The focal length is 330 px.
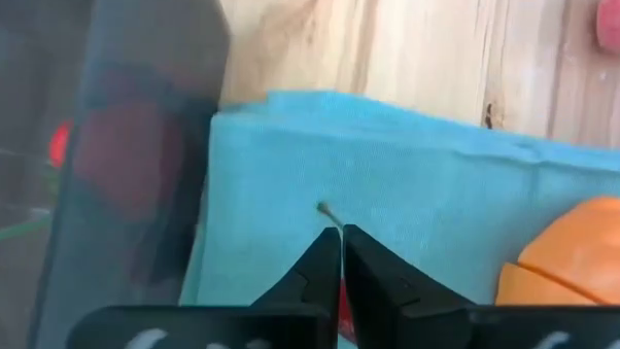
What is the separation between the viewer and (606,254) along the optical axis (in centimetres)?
9.6

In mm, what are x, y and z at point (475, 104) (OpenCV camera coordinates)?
(68, -29, 138)

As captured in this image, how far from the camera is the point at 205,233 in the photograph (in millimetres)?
116

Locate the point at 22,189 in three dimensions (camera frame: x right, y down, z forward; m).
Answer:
(-0.132, 0.007, 0.150)

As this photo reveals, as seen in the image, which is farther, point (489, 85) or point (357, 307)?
point (489, 85)

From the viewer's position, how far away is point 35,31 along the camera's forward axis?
0.158 m

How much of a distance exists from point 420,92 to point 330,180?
0.189ft

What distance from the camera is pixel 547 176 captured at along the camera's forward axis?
0.122 metres

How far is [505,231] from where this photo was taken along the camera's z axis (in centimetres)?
12.2

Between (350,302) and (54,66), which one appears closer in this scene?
(350,302)

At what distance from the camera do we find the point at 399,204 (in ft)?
0.403

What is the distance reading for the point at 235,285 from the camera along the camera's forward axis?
11.5 centimetres

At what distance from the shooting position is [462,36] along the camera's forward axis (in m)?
0.142

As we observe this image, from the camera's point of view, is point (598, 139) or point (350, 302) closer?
point (350, 302)

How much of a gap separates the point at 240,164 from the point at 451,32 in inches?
4.13

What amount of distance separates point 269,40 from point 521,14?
0.352ft

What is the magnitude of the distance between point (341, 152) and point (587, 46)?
0.370 ft

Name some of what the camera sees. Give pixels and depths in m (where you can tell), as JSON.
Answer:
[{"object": "tupperware", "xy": [130, 138]}, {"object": "blue mat", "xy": [408, 189], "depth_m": 0.122}]
